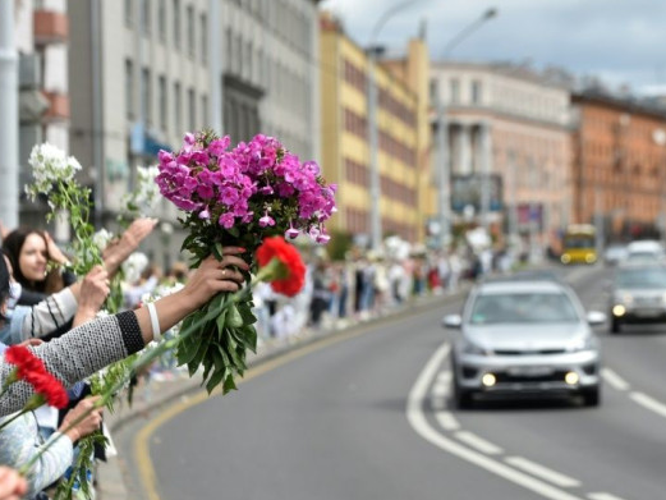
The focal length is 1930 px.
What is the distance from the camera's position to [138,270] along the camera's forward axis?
1070 cm

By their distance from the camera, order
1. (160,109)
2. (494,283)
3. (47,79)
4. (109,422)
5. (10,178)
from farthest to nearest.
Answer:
(160,109) > (47,79) > (494,283) > (109,422) > (10,178)

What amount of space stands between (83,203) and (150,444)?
1127cm

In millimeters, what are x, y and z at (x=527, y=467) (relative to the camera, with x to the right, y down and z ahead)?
(1608, 1798, 15924)

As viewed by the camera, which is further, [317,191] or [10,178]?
[10,178]

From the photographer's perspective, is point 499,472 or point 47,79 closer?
point 499,472

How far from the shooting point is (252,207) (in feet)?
17.7

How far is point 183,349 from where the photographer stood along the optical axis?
551 cm

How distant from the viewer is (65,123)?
52.9 metres

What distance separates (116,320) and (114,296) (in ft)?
13.3

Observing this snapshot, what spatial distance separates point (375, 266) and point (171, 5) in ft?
46.8

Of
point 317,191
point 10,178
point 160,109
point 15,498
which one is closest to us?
point 15,498

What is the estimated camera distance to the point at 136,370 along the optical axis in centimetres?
469

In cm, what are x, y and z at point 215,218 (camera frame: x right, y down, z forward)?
(-33, -9, 540)

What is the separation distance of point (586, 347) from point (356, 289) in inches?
1357

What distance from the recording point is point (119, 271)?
8.99m

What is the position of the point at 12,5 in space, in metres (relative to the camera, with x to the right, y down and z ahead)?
(-3.04, -2.31, 18.33)

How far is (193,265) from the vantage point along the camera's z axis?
5.69 meters

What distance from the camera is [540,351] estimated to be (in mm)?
22071

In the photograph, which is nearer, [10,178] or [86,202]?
[86,202]

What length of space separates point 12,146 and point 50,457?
490 inches

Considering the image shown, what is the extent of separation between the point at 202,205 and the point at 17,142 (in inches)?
491

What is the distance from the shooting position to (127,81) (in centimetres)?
5983
